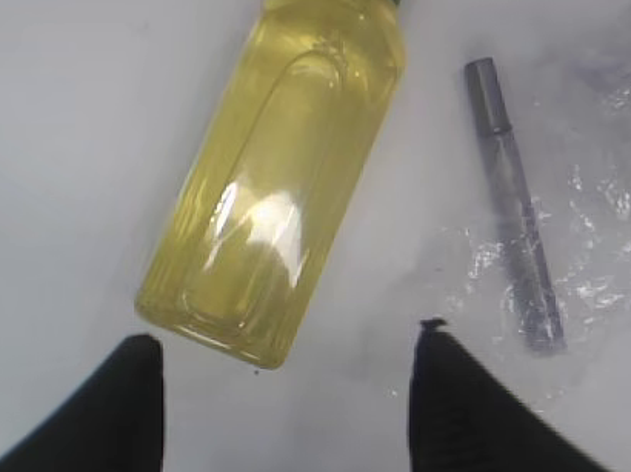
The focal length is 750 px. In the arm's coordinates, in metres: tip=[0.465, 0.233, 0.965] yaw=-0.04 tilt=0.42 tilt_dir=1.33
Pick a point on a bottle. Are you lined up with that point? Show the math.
Bottle: at (239, 259)
Where the gripper would land: (243, 298)
Offset right in the image ≈ -0.002 m
Offset up in the image ≈ 0.014 m
Image right, in the arm's axes = (cos(yaw), sin(yaw)) = (cos(-0.04), sin(-0.04)) = (0.999, -0.040)
Image up, in the arm's axes = (-sin(yaw), cos(yaw)) = (0.040, 0.999)
Move = offset right * image right + offset up * image up = -0.002 * (0.999, -0.040) + 0.014 * (0.040, 0.999) = (-0.001, 0.014) m
Target = tip + move = (0.465, 0.233) + (-0.001, 0.014) = (0.464, 0.247) m
Distance to move = sqrt((-0.001)^2 + 0.014^2) = 0.014 m
Lined up (within 0.02 m)? 0.014 < 0.02, so yes
